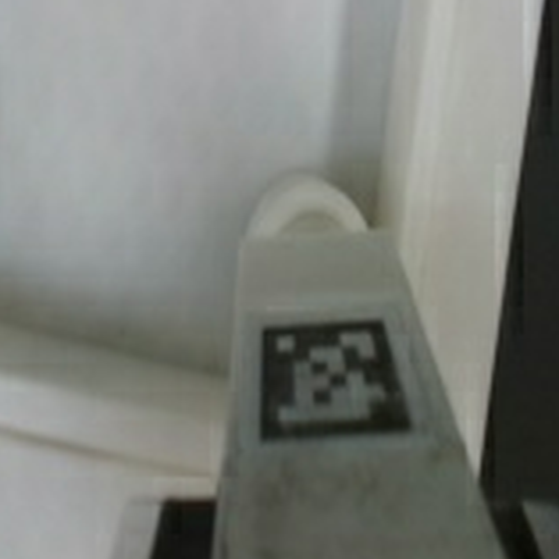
Tell me the distance between the camera and the spot at (179, 1). Answer in centimeters. Use a full sentence.

In this image, the depth of the spot at (179, 1) is roughly 14.5 cm.

Estimate the distance from the camera to the spot at (215, 226). Answer in centimeters. Use a full sentence.

The range from the camera to the spot at (215, 226) is 15.1 cm.

Please tell me the depth of the spot at (471, 411) as seen from the camera. Answer in centimeters. Use a full sentence.

The distance from the camera to the spot at (471, 411) is 13.8 cm.

Okay, how far behind the spot at (489, 8) does the spot at (279, 44) sit in centimeters? Use a full sentence.

The distance from the camera to the spot at (279, 44) minus the distance to the spot at (489, 8) comes out to 2.1 cm.

Could you estimate how far the spot at (147, 300) is from the camera in centimeters? Use a full sentence.

The picture puts the spot at (147, 300) at a depth of 15.1 cm.

Is the spot at (364, 129) more distant from the camera than 8 cm? Answer yes or no.

yes

Report the point-to-point distance between the spot at (147, 300) and the spot at (364, 129). Answer in centimeters. Use a full sentence.

Going straight from the spot at (147, 300) to the spot at (364, 129) covers 6.4 cm.

